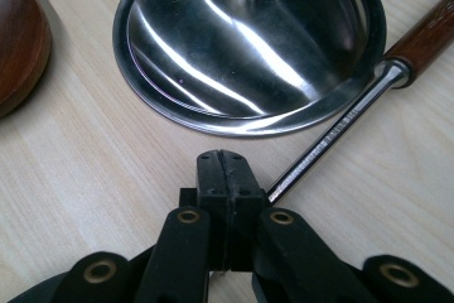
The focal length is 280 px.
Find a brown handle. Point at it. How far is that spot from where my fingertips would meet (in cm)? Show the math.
Where the fingertips would meet: at (212, 167), depth ≈ 11.2 cm
Brown handle: at (419, 47), depth ≈ 11.8 cm
Ahead = object depth - fingertip depth = 11.8 - 11.2 = 0.6 cm
Right of the fingertips ≈ 9.0 cm
Down from the fingertips ≈ -5.2 cm
Total distance = sqrt(ahead^2 + right^2 + down^2) = sqrt(0.6^2 + 9.0^2 + (-5.2)^2) = 10.4 cm
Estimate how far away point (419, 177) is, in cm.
11.7
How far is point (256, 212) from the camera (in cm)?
7.4
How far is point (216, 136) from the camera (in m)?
0.13
